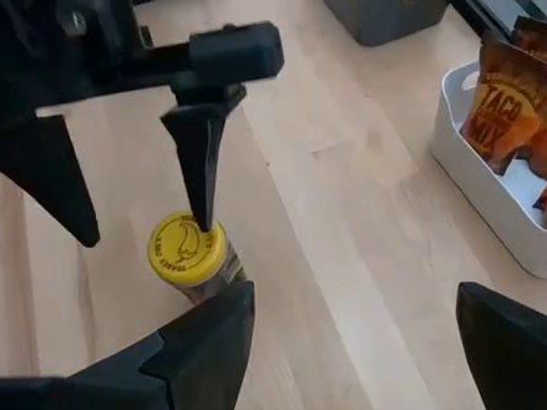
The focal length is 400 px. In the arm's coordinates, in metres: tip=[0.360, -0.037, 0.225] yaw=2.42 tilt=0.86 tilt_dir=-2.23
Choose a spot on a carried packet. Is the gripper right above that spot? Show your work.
Carried packet: at (523, 86)
Going straight down, the gripper lands at: (349, 390)
Gap right in the picture: about 0.142 m
Gap up in the picture: about 0.208 m
Picture right, in the arm's axes = (cos(yaw), sin(yaw)) = (cos(2.42), sin(2.42)) = (-0.751, 0.661)
Picture up, in the arm's axes = (-sin(yaw), cos(yaw)) = (-0.661, -0.751)
Move = gap right * picture right + gap up * picture up = 0.142 * (-0.751, 0.661) + 0.208 * (-0.661, -0.751) = (-0.244, -0.062) m
Goal = tip + move = (0.360, -0.037) + (-0.244, -0.062) = (0.116, -0.099) m
Length of the move = sqrt((-0.244)^2 + (-0.062)^2) = 0.252 m
Lined up (within 0.02 m)? 0.252 >= 0.02, so no
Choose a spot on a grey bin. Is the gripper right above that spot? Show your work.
Grey bin: at (380, 20)
Going straight down, the gripper lands at: (349, 390)
Gap right in the picture: about 0.047 m
Gap up in the picture: about 0.382 m
Picture right, in the arm's axes = (cos(yaw), sin(yaw)) = (cos(2.42), sin(2.42)) = (-0.751, 0.661)
Picture up, in the arm's axes = (-sin(yaw), cos(yaw)) = (-0.661, -0.751)
Move = gap right * picture right + gap up * picture up = 0.047 * (-0.751, 0.661) + 0.382 * (-0.661, -0.751) = (-0.288, -0.256) m
Goal = tip + move = (0.360, -0.037) + (-0.288, -0.256) = (0.072, -0.293) m
Length of the move = sqrt((-0.288)^2 + (-0.256)^2) = 0.385 m
Lined up (within 0.02 m)? 0.385 >= 0.02, so no
